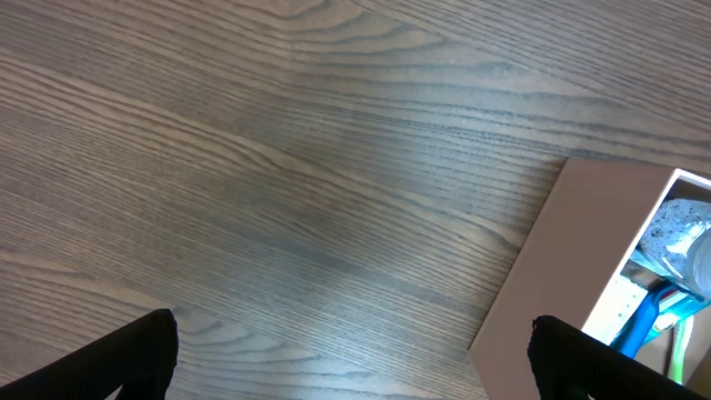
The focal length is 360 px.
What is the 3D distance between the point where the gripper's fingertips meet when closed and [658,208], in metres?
0.192

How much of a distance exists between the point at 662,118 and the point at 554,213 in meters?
0.113

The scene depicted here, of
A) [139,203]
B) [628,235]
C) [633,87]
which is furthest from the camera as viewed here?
[139,203]

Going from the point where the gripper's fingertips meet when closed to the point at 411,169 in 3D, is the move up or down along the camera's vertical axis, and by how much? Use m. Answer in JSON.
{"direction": "up", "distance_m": 0.059}

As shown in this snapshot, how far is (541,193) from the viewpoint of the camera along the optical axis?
0.945ft

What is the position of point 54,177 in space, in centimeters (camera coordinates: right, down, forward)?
(-25.7, -2.0, 30.4)

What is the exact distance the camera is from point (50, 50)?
0.286m

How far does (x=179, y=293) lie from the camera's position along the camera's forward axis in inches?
12.50

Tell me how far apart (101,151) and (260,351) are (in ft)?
0.718

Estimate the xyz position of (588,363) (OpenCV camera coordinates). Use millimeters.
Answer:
(47, 33, 72)

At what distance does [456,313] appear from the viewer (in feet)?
1.014

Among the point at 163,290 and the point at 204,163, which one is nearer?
the point at 204,163

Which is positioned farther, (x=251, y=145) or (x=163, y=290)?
(x=163, y=290)

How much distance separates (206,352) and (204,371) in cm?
2.0

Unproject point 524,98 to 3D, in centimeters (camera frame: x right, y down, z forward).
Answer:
(12.9, -7.9, 27.6)

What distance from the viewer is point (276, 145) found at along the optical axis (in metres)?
0.291

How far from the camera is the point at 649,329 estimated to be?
10.61 inches

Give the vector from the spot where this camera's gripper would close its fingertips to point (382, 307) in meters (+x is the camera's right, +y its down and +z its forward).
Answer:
(0.023, 0.058, 0.216)

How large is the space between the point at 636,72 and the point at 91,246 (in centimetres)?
46.6

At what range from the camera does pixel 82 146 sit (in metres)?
0.298

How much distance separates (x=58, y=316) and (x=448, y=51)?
1.346ft

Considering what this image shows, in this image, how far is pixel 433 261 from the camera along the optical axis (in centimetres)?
30.2

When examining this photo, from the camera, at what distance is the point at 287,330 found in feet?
1.046

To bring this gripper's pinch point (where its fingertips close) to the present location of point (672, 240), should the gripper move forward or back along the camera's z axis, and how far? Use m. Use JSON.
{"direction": "forward", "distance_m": 0.092}

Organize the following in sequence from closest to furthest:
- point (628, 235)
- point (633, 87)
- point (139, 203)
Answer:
point (628, 235) → point (633, 87) → point (139, 203)

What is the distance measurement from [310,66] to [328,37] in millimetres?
25
